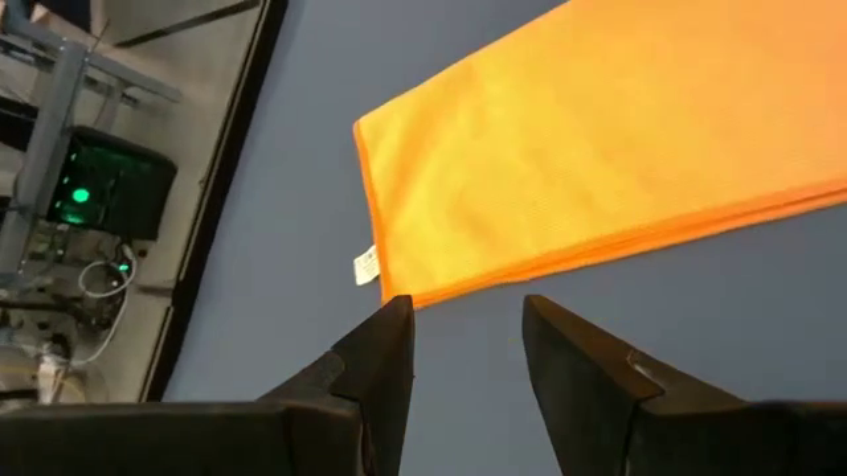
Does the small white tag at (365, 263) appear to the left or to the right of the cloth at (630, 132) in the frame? left
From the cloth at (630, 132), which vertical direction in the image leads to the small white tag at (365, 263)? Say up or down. down
